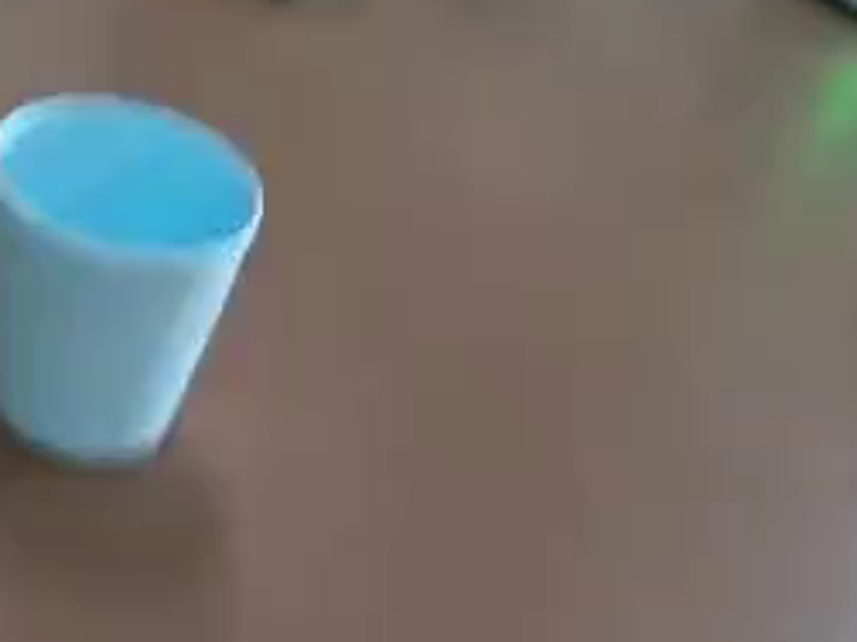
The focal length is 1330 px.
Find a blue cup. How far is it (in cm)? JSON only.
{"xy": [124, 203], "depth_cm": 39.9}
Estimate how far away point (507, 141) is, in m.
0.613
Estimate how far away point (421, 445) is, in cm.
44.9
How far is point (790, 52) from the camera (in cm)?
79.7
